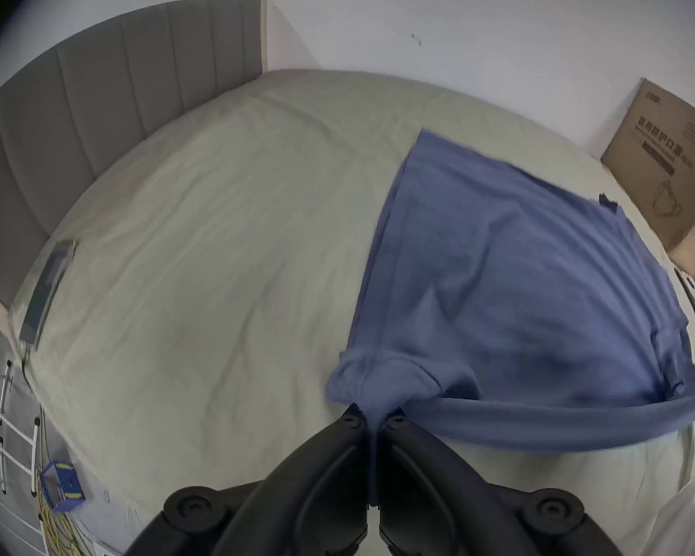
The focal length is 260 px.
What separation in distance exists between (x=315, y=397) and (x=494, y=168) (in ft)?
1.35

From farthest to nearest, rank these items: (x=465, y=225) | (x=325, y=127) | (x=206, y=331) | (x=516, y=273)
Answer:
1. (x=325, y=127)
2. (x=465, y=225)
3. (x=516, y=273)
4. (x=206, y=331)

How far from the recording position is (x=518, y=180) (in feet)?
1.09

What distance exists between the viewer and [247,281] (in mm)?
217

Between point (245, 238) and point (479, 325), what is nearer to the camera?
point (479, 325)

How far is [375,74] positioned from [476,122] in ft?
1.60

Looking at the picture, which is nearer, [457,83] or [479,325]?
[479,325]

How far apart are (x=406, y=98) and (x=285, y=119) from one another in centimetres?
35.0

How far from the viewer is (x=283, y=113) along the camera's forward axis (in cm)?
44.7

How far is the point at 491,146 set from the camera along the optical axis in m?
0.43

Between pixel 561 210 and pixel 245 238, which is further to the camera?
pixel 561 210

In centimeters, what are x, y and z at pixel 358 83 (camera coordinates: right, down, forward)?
(1.6, -58.9, 63.6)

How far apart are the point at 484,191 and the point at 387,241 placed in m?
0.18

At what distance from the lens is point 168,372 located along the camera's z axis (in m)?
0.17

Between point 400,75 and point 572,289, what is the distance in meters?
0.97

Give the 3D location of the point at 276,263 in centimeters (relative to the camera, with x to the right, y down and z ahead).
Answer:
(-6.5, -1.3, 22.8)

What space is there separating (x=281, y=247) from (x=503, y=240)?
23.8 centimetres

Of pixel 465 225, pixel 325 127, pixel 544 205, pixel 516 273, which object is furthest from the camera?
pixel 325 127

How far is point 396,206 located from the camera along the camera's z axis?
10.94 inches

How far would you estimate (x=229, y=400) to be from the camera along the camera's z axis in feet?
0.52

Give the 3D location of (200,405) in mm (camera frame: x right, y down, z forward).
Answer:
(-111, 91, 155)

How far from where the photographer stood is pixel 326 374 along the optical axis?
17.4 cm

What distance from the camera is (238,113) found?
18.28 inches
